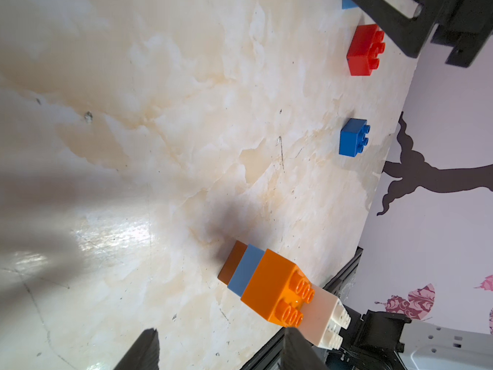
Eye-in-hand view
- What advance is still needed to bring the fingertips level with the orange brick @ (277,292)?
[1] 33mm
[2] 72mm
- 1
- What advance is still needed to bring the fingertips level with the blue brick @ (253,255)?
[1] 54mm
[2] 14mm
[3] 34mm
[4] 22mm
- 1
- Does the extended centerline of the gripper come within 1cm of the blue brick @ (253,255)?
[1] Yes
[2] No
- 2
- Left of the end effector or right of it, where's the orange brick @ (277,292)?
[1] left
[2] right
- 2
